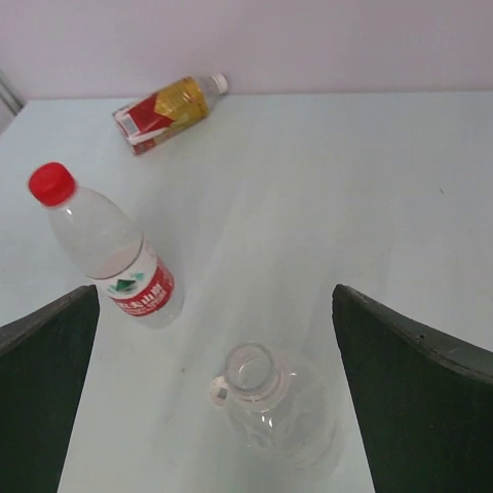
the red cap seen at (x=51, y=184) distance (gripper tips)	20 cm.
gripper tip distance to the bottle seen at (x=102, y=240)	21 cm.
the red-white label seen at (x=141, y=290) distance from viewpoint	39 cm.
lateral correction for the red-white label seen at (x=141, y=290)	7 cm left.
